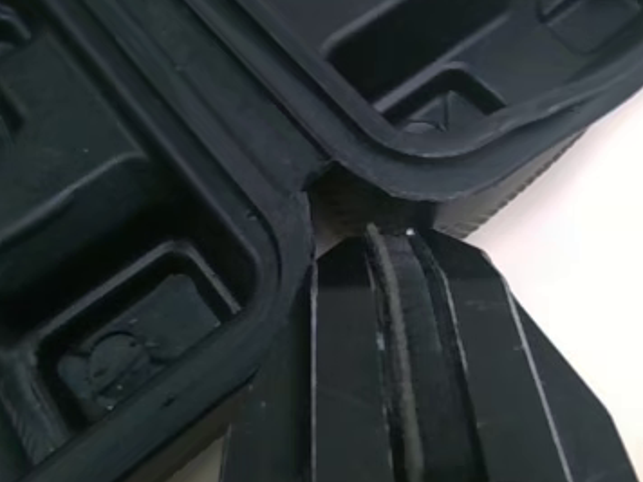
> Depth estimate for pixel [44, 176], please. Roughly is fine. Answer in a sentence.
The camera is separated from pixel [44, 176] by 10 cm.
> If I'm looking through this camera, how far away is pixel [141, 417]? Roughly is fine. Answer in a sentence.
From where the picture was taken, pixel [141, 417] is about 8 cm away.
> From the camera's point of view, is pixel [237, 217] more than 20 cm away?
No
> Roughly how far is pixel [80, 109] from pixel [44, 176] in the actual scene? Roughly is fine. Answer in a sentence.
The Euclidean distance from pixel [80, 109] to pixel [44, 176] measures 1 cm.
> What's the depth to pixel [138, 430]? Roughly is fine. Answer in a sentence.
Measured from the camera, pixel [138, 430] is 8 cm away.
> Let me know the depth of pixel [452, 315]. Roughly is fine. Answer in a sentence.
Relative to the camera, pixel [452, 315] sits at a depth of 7 cm.
